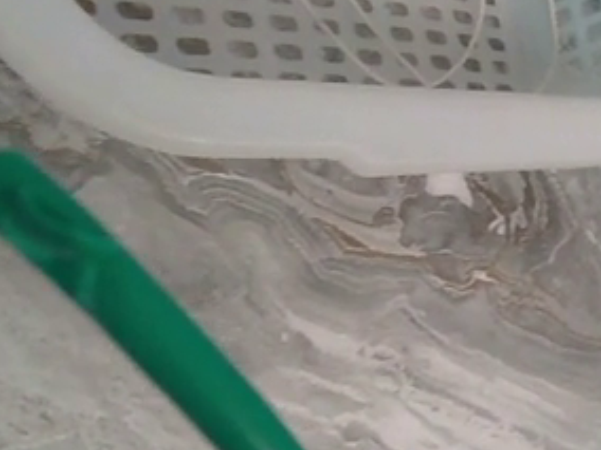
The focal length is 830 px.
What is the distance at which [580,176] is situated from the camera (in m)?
0.34

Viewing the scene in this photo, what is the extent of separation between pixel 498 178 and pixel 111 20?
0.15 metres

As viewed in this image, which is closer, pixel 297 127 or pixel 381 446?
pixel 297 127

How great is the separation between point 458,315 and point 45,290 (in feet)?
0.44

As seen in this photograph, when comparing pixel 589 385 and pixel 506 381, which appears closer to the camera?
pixel 506 381

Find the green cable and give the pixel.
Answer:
(197, 370)

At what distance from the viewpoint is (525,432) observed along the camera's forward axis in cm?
29.1

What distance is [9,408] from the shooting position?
21.3cm

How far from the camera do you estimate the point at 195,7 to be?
0.838ft

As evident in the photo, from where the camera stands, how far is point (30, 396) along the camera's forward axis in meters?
0.22

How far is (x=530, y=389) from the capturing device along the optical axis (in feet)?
0.97

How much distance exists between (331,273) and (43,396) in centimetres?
9.1

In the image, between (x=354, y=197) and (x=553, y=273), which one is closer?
(x=354, y=197)

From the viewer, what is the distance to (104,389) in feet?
0.74

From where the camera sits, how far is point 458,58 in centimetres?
30.6

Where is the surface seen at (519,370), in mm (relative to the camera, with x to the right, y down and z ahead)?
(80, 54, 297)

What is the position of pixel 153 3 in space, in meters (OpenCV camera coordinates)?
(-0.041, -0.063, 0.249)

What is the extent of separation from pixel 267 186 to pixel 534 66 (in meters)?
0.13
